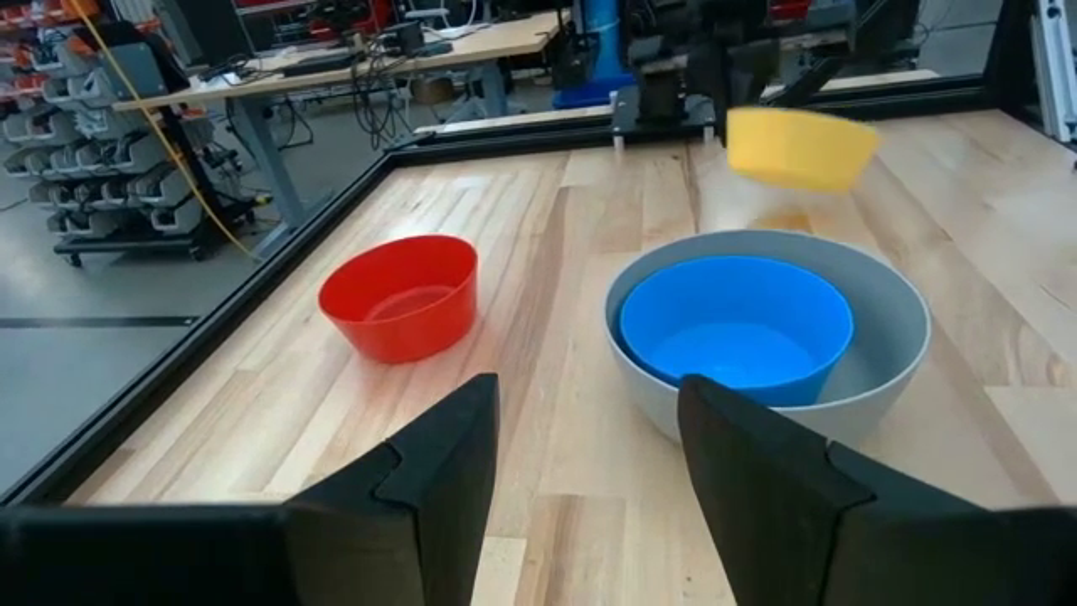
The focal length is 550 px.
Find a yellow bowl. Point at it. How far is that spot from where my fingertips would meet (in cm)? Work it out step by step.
Where the fingertips would meet: at (593, 403), depth ≈ 11.0 cm
Yellow bowl: at (801, 150), depth ≈ 41.5 cm
Forward = object depth - fingertip depth = 41.5 - 11.0 = 30.5 cm
Right of the fingertips ≈ 18.8 cm
Down from the fingertips ≈ -14.0 cm
Total distance = √(forward² + right² + down²) = √(30.5² + 18.8² + (-14.0)²) = 38.5 cm
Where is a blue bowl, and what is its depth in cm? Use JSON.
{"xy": [731, 318], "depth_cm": 34.9}
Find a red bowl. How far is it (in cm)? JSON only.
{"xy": [397, 293], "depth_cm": 44.6}
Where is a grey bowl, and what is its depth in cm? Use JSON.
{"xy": [872, 371], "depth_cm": 28.8}
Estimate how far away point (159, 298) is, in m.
2.430
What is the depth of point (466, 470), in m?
0.081
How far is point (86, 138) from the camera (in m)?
2.453
